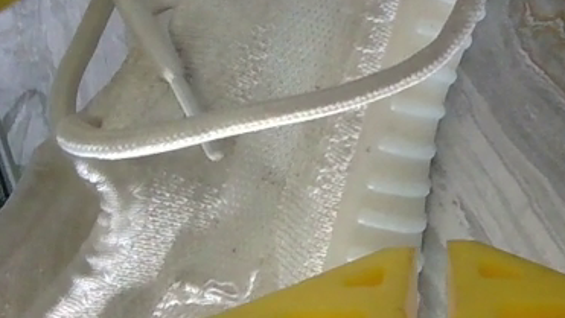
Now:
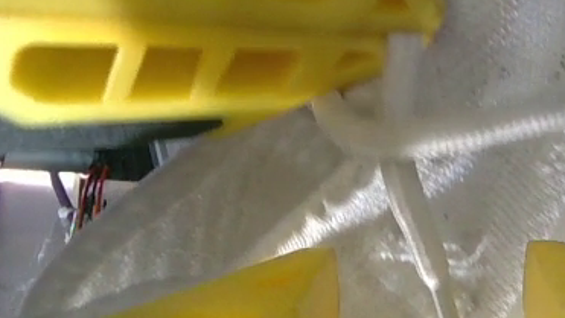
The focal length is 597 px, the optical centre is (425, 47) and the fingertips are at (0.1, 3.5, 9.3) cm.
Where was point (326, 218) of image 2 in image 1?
[96, 274]
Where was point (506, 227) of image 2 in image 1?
[292, 249]
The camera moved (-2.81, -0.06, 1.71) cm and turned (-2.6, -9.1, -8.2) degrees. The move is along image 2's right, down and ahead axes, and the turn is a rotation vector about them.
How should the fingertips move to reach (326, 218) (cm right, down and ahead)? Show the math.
In image 1: (96, 274)
Lens distortion: small
With the camera's turn undone = (96, 274) rotated by (2.6, 9.1, 8.2) degrees = (190, 190)
Shift in x = 190 - 326 = -136 px
Pixels from centre = 190 - 425 = -235 px
Depth = (focal length × move right - pixels from centre × move ahead) / shift = (597 × (-2.81) - (-235) × 1.71) / (-136) = (-1677.57 - (-401.85)) / (-136) = -1275.72 / (-136) = 9.4 cm
Right of the camera = (x - centre x) × depth / focal length = (326 - 425) × 9.4 / 597 = -1.6 cm
Down from the camera = (y - centre y) × depth / focal length = (218 - 47) × 9.4 / 597 = 2.7 cm
From the fingertips = (right, down, depth) - fingertips = (-1.6, 2.7, 9.4) - (0.1, 3.5, 9.3) = (-1.7, -0.8, 0.1) cm
Is that point where the fingertips would close? yes
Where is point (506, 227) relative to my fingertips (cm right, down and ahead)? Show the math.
In image 1: (292, 249)
Lens distortion: small
With the camera's turn undone = (292, 249) rotated by (2.6, 9.1, 8.2) degrees = (365, 201)
Shift in x = 365 - 506 = -141 px
Pixels from centre = 365 - 425 = -60 px
Depth = (focal length × move right - pixels from centre × move ahead) / shift = (597 × (-2.81) - (-60) × 1.71) / (-141) = (-1677.57 - (-102.6)) / (-141) = -1574.97 / (-141) = 11.2 cm
Right of the camera = (x - centre x) × depth / focal length = (506 - 425) × 11.2 / 597 = 1.5 cm
Down from the camera = (y - centre y) × depth / focal length = (227 - 47) × 11.2 / 597 = 3.4 cm
From the fingertips = (right, down, depth) - fingertips = (1.5, 3.4, 11.2) - (0.1, 3.5, 9.3) = (1.4, -0.1, 1.9) cm
Is that point where the fingertips would close? no
